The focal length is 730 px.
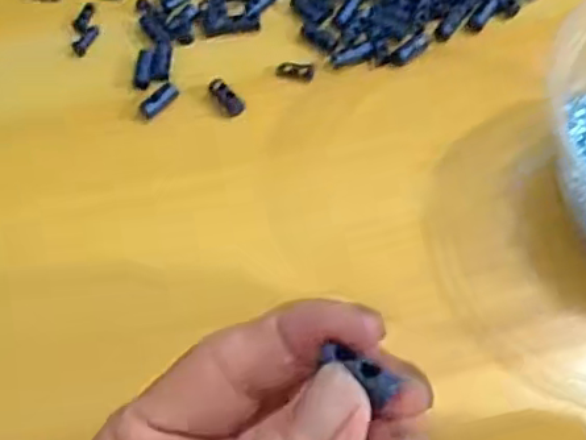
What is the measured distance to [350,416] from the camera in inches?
6.22

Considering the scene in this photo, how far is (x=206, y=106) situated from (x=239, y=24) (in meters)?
0.050

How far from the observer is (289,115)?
12.73 inches

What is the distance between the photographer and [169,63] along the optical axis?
332 millimetres

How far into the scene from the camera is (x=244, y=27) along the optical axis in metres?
0.345

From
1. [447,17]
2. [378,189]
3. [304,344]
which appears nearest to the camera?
[304,344]

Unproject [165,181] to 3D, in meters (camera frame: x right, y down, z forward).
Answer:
(-0.054, -0.016, 0.307)

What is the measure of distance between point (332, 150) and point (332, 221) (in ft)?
0.117

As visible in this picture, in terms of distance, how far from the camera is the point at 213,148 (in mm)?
314

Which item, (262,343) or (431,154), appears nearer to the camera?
(262,343)

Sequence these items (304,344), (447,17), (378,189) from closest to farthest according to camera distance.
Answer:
(304,344) → (378,189) → (447,17)

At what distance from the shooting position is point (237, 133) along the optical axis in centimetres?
31.8

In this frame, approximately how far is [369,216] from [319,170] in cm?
3.0

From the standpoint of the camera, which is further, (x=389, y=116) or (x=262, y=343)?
(x=389, y=116)

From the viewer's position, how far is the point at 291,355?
0.570 feet

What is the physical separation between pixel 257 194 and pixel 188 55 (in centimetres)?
7.7

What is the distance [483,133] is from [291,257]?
10.5cm

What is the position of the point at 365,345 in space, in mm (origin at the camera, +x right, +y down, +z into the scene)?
(16, 28, 165)

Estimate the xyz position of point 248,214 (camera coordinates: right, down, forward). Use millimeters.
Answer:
(-18, -2, 301)

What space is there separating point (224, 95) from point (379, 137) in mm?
71

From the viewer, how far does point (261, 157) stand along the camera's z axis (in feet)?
1.028

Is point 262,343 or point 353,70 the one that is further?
point 353,70

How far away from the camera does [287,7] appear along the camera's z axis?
1.146 feet
